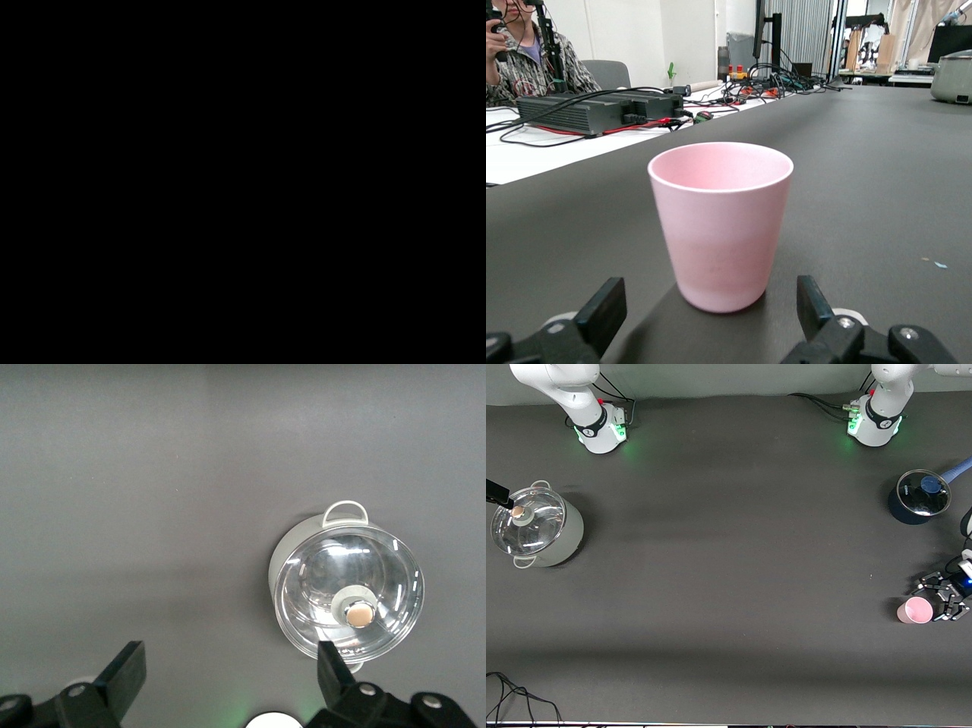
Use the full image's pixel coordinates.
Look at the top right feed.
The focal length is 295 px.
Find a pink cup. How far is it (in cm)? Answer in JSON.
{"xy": [720, 224], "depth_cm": 13.5}
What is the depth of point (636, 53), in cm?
253.6
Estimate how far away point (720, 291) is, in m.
0.16
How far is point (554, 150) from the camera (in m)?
0.48
